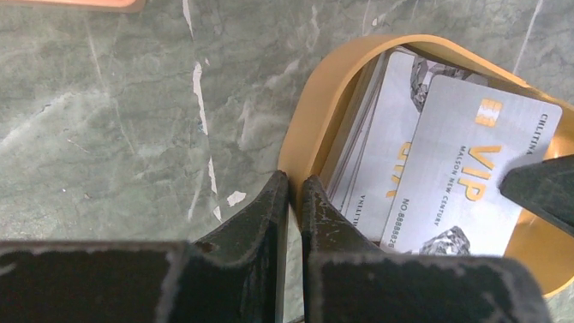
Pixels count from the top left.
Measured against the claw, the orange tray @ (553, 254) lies right.
